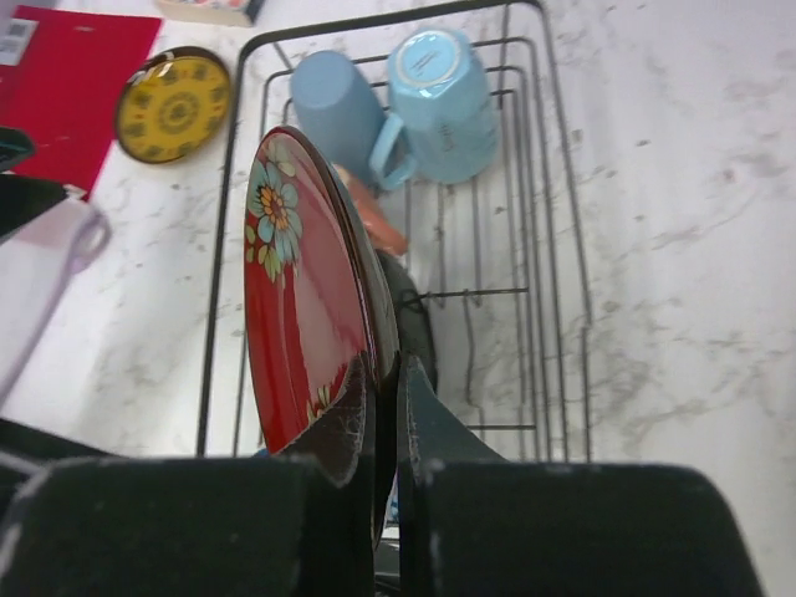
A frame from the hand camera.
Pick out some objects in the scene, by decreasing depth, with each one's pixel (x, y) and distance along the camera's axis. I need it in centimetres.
red folder: [65, 90]; 60.1 cm
yellow round dish: [173, 105]; 55.5 cm
metal wire dish rack: [496, 261]; 43.0 cm
orange plastic object: [382, 235]; 37.6 cm
light blue mug: [440, 126]; 36.0 cm
blue cup: [336, 107]; 35.8 cm

